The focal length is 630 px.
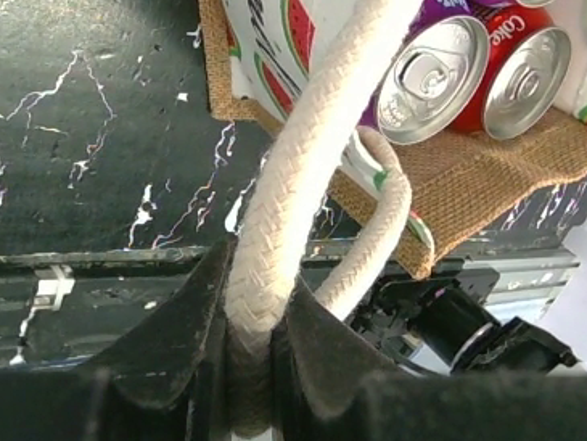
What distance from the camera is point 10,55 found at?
25.0 centimetres

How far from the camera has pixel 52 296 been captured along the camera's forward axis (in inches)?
13.63

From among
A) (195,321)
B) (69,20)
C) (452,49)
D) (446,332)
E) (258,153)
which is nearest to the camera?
(195,321)

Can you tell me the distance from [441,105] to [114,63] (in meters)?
0.146

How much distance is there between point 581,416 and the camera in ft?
0.113

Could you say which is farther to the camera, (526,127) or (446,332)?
(446,332)

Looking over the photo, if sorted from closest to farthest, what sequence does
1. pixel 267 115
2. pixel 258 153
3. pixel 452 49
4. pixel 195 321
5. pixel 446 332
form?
pixel 195 321, pixel 452 49, pixel 267 115, pixel 258 153, pixel 446 332

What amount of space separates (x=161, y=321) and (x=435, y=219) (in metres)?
0.165

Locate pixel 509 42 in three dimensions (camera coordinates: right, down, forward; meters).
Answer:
(0.088, -0.072, 0.256)

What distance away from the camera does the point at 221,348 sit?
0.287ft

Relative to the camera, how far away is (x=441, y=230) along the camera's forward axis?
0.238m

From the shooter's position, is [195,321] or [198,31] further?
[198,31]

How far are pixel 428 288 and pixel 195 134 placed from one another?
13.30 inches

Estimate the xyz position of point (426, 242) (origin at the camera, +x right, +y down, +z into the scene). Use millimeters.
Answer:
(48, 8, 232)

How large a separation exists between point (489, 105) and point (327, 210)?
19.3 centimetres

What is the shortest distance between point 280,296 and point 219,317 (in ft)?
0.035

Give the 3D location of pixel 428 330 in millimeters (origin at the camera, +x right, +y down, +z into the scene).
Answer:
(125, 102, 604)

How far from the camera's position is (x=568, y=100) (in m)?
0.295

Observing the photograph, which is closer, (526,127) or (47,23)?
(47,23)

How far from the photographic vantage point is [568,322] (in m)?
0.825

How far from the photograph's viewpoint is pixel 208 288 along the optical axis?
0.109 meters

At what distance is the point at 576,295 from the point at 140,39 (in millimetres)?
705

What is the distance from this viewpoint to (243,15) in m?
0.264
